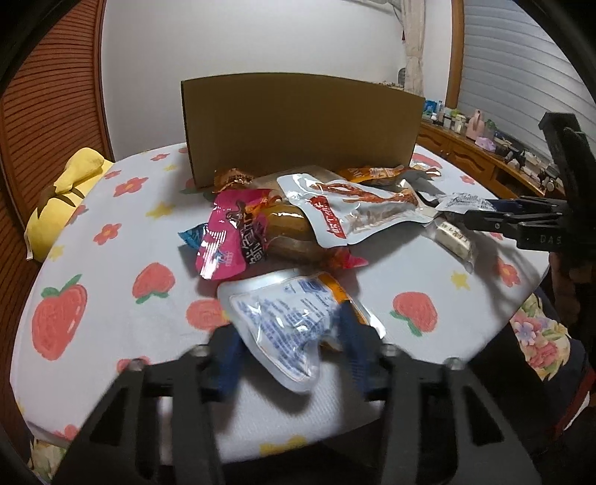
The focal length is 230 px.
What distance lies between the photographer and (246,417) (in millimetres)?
83

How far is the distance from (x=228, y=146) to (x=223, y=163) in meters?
0.020

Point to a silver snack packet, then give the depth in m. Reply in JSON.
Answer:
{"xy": [276, 317], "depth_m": 0.104}

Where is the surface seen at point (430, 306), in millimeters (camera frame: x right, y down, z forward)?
(92, 40, 134)

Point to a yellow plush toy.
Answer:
[63,198]

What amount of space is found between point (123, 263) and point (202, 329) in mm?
97

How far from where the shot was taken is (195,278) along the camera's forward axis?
0.142m

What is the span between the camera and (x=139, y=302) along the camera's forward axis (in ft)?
0.402

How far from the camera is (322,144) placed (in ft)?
0.790

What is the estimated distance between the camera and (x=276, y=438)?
0.076 m

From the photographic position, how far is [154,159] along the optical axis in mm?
317

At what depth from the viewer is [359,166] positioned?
279mm

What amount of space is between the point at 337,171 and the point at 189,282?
213 millimetres

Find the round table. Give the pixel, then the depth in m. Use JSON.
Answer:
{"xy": [111, 209], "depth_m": 0.202}

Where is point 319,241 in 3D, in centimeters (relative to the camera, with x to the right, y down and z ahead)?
(1.3, -0.4, 13.0)

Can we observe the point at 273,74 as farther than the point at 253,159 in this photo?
No

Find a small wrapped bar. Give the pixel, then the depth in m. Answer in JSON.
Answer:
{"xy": [453, 238], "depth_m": 0.172}

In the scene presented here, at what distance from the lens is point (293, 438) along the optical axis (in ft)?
0.251

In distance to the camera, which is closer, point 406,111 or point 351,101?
point 351,101

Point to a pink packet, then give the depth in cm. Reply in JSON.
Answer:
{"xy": [231, 235], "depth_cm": 14.7}

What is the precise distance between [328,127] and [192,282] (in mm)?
207

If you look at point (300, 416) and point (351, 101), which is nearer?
point (300, 416)
